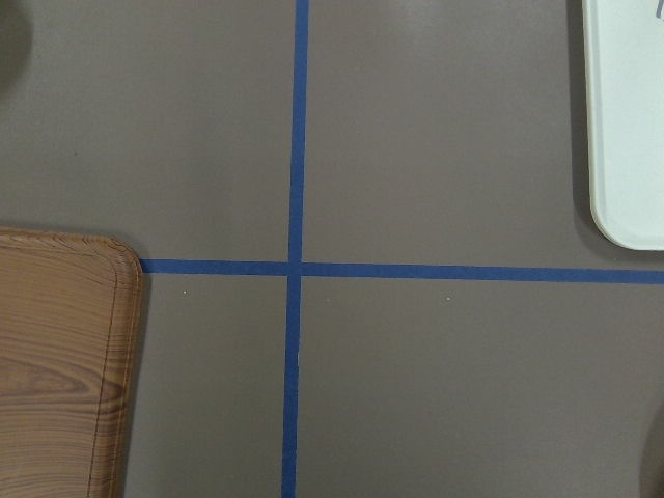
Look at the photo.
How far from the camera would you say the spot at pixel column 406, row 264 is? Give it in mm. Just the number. 356
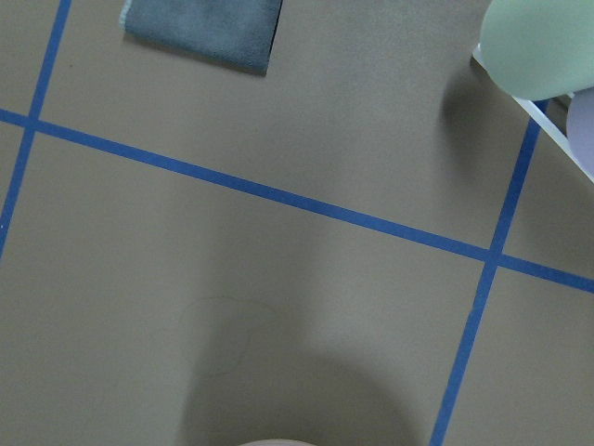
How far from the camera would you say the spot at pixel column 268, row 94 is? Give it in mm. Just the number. 350
